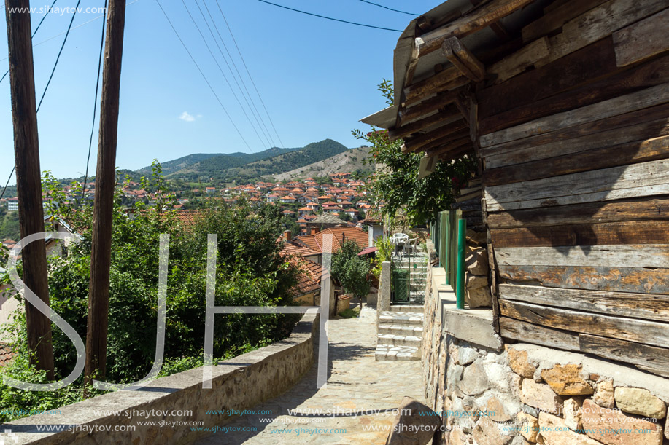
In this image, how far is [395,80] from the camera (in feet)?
10.1

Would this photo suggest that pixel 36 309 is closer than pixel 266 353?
Yes

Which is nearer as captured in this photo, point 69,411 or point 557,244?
point 557,244

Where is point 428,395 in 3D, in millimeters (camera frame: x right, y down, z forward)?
(1167, 2153, 5234)

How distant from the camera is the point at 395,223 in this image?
1355 cm

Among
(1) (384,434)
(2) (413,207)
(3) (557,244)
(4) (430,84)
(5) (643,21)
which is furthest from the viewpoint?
(2) (413,207)

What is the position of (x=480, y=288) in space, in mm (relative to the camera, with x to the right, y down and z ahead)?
(1156, 520, 3346)

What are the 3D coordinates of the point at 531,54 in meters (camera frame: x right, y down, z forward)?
(1.26, -1.08, 2.71)

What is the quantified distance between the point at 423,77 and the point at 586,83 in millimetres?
1177

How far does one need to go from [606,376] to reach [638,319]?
34cm

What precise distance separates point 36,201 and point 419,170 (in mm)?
4312

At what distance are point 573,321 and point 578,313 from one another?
56 mm

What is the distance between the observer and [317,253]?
64.0 feet

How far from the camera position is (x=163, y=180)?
23.4 feet

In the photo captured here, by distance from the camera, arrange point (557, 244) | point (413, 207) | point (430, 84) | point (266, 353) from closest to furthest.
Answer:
point (557, 244) < point (430, 84) < point (266, 353) < point (413, 207)

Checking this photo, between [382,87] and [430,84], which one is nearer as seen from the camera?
[430,84]

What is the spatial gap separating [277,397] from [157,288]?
7.43 feet

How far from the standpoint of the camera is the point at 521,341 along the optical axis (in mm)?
2771

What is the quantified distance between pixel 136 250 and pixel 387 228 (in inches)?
430

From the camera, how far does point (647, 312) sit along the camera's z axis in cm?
216

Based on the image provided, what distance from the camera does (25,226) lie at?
4.20 meters

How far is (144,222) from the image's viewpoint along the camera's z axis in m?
6.64

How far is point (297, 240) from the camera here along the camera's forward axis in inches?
1164
